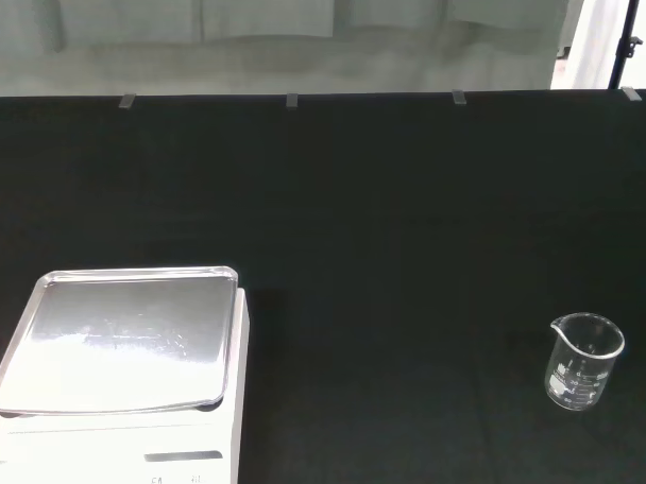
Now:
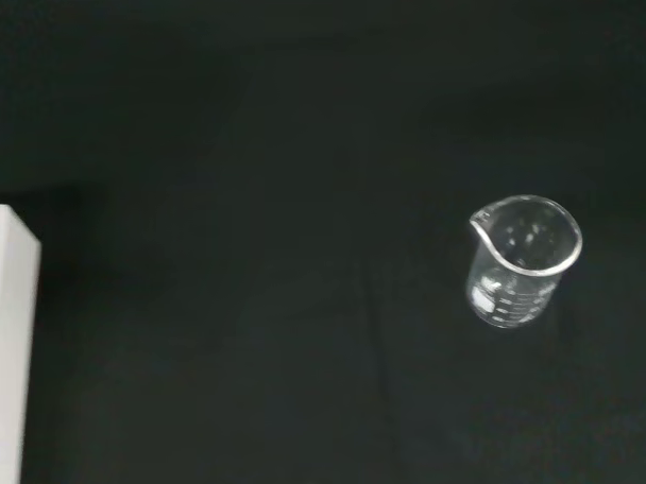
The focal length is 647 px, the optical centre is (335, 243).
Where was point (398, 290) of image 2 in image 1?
[495, 377]
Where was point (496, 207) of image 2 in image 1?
[566, 318]
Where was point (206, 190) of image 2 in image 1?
[357, 303]
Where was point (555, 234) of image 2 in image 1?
[605, 337]
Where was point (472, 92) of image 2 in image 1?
[542, 260]
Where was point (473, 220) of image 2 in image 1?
[552, 324]
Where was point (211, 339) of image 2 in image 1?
[364, 394]
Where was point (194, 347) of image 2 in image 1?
[352, 398]
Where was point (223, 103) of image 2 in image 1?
[367, 251]
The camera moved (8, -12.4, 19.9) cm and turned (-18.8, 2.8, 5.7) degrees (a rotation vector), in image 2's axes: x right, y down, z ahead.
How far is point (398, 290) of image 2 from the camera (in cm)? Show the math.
Match in image 1: (495, 377)
Lens distortion: small
Corrected for the turn = (495, 377) rotated by (18.8, -2.8, -5.7) degrees = (462, 148)
Shift in y = 148 − 290 = -142 px
Pixels from centre = 148 − 243 = -95 px
Depth = (focal length × move down − pixels from centre × move ahead) / shift = (647 × (-12.4) − (-95) × 19.9) / (-142) = (-8022.8 − (-1890.5)) / (-142) = -6132.3 / (-142) = 43.2 cm
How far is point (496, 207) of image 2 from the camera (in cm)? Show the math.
Match in image 1: (566, 318)
Lens distortion: small
Corrected for the turn = (566, 318) rotated by (18.8, -2.8, -5.7) degrees = (531, 82)
Shift in y = 82 − 207 = -125 px
Pixels from centre = 82 − 243 = -161 px
Depth = (focal length × move down − pixels from centre × move ahead) / shift = (647 × (-12.4) − (-161) × 19.9) / (-125) = (-8022.8 − (-3203.9)) / (-125) = -4818.9 / (-125) = 38.6 cm
